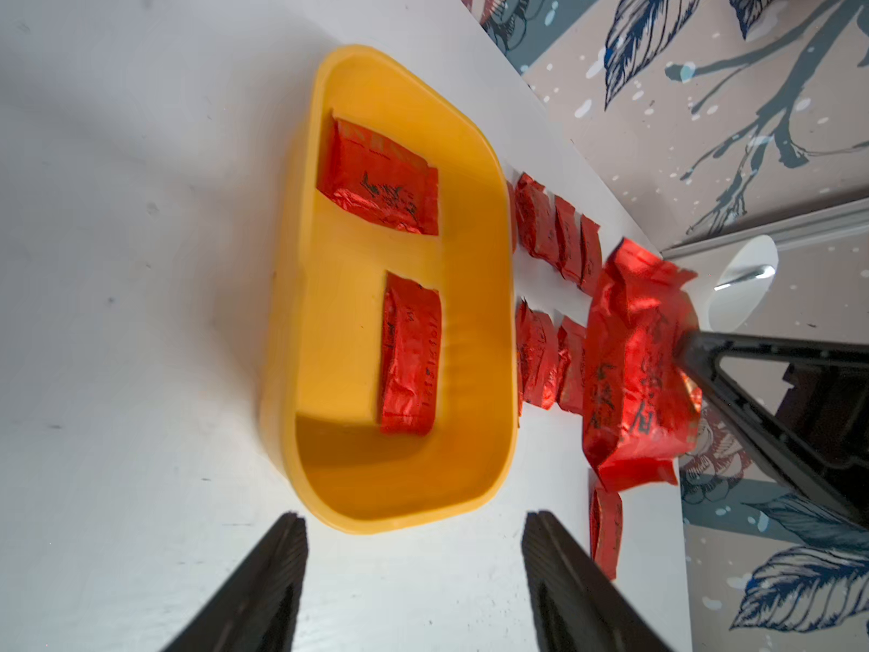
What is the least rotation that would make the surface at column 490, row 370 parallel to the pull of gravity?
Approx. 6 degrees
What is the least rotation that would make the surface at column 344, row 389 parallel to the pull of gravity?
Approx. 89 degrees
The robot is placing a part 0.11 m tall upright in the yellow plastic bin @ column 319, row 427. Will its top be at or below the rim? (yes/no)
No
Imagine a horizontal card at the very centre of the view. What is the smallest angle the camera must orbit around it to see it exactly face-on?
Approx. 45 degrees
